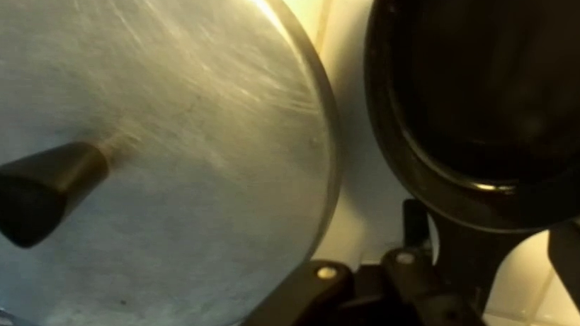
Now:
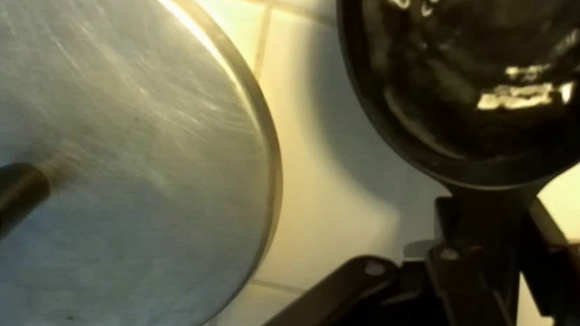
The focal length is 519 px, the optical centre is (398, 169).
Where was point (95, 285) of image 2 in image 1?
[149, 270]
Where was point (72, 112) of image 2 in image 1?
[133, 89]
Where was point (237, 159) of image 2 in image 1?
[299, 140]
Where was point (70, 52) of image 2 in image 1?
[133, 26]
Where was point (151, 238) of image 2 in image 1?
[208, 222]
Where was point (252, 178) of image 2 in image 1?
[313, 161]
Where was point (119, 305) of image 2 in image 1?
[172, 290]
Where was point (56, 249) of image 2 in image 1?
[111, 231]
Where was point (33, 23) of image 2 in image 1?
out of view
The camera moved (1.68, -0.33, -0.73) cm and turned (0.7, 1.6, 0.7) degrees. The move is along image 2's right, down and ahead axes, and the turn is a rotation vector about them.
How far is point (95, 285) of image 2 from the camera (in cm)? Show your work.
Match in image 1: (149, 270)
Lens distortion: small
With the camera's turn undone = (149, 270) rotated by (-0.7, -1.6, -0.7) degrees = (132, 281)
Shift in x = 132 - 95 = 37 px
Pixels from centre = 132 - 398 = -266 px
Depth = (focal length * move right - pixels from centre * move ahead) / shift = (519 * 1.68 - (-266) * (-0.73)) / 37 = (871.92 - 194.18) / 37 = 677.74 / 37 = 18.3 cm
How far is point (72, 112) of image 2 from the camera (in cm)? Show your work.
Match in image 1: (133, 89)
Lens distortion: small
With the camera's turn undone = (133, 89) rotated by (-0.7, -1.6, -0.7) degrees = (114, 98)
Shift in x = 114 - 72 = 42 px
Pixels from centre = 114 - 398 = -284 px
Depth = (focal length * move right - pixels from centre * move ahead) / shift = (519 * 1.68 - (-284) * (-0.73)) / 42 = (871.92 - 207.32) / 42 = 664.6 / 42 = 15.8 cm
